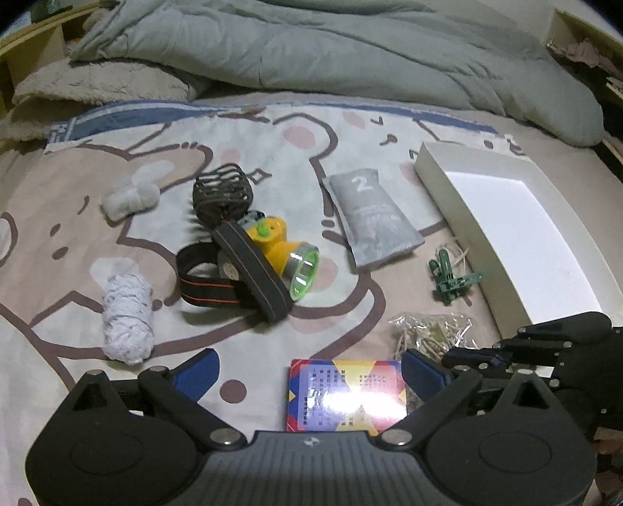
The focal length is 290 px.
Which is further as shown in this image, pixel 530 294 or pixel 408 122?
pixel 408 122

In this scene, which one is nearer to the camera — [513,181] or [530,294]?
[530,294]

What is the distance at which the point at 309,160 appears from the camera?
14.47 inches

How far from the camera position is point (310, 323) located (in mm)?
245

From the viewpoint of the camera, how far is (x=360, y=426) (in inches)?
7.18

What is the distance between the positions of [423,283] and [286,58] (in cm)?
52.9

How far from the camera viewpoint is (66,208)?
281 mm

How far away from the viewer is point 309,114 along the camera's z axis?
0.398 m

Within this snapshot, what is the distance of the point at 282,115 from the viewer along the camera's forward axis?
0.395 metres

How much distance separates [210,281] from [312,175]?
8.41 inches

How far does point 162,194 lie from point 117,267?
0.377ft

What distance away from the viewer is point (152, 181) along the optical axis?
327mm

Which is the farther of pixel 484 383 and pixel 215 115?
pixel 215 115

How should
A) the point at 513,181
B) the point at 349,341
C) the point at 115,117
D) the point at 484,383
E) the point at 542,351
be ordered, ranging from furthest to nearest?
the point at 513,181, the point at 115,117, the point at 349,341, the point at 542,351, the point at 484,383

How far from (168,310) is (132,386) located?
0.548ft

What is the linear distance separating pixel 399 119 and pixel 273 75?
0.922 ft

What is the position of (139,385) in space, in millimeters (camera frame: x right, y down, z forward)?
(-58, 34, 82)

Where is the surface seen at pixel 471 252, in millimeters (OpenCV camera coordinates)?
(181, -36, 294)

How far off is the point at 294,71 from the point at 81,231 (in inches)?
19.62

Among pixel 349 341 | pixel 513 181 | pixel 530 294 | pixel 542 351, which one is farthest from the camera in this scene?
pixel 513 181

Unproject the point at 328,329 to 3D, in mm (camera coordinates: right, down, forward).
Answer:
(14, 37, 243)

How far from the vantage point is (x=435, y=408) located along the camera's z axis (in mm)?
72

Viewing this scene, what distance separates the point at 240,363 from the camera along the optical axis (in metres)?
0.221
